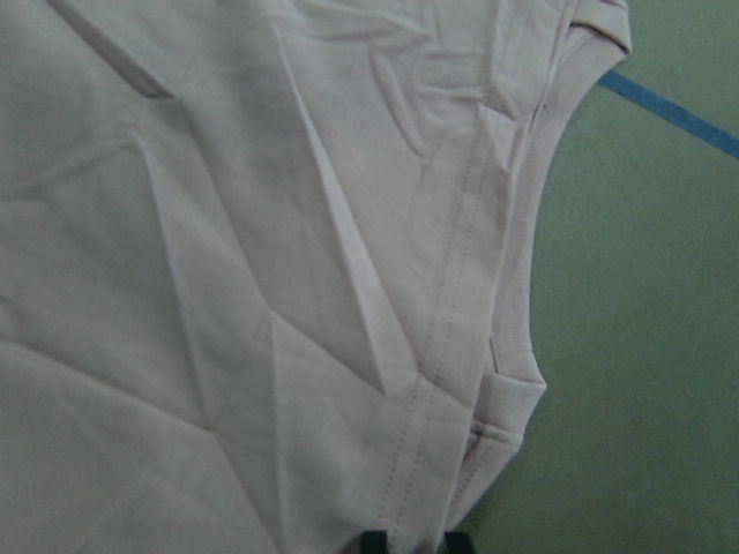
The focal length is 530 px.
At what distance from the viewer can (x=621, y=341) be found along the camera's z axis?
0.642 ft

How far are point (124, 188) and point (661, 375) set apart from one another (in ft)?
0.64

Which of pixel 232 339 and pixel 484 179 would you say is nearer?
pixel 232 339

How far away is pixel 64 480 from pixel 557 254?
0.17 meters

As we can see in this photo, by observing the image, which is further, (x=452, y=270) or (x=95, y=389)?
(x=452, y=270)

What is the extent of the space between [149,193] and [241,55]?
59mm

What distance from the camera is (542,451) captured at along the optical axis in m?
0.18

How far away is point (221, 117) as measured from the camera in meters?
0.18

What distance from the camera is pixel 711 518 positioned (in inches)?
7.28

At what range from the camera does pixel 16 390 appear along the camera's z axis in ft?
0.47

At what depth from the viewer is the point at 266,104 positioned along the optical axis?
18.3cm

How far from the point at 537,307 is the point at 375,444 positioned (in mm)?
77

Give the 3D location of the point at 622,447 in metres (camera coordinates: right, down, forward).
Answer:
(0.087, 0.060, 0.184)

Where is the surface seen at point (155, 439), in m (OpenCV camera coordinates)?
(-0.060, 0.046, 0.149)

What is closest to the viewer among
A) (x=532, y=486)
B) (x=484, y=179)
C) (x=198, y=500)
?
(x=198, y=500)

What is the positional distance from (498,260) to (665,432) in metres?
0.09

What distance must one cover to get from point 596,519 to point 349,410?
0.298 feet

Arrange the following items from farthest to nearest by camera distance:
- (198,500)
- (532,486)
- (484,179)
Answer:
(484,179) → (532,486) → (198,500)

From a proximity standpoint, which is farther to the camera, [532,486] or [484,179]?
[484,179]

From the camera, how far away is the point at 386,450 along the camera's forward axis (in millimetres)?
162

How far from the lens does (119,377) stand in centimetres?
15.1

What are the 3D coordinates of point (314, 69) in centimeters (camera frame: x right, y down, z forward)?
(-2.0, -7.4, 19.2)

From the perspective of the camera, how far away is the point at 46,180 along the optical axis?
0.525 ft
